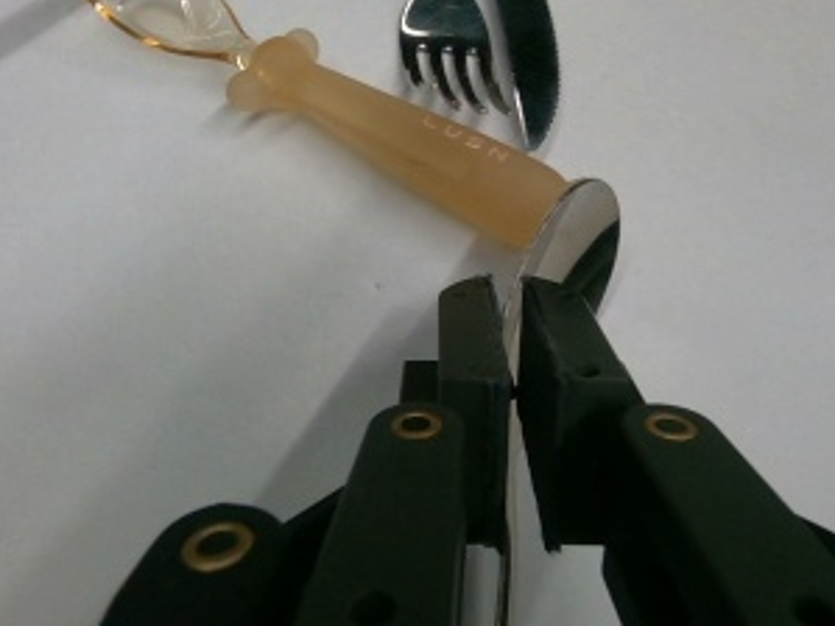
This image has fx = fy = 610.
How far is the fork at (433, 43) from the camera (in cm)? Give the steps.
Actual span ~ 2.4 cm
Edges: (400, 52), (487, 30)
Span in pixels = sqrt((487 - 400)**2 + (52 - 30)**2) = 90 px
Depth = focal length * actual span / span in pixels = 610 * 2.4 / 90 = 16.3 cm
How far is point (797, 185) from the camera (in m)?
0.159
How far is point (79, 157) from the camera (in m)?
0.130
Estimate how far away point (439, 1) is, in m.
0.164
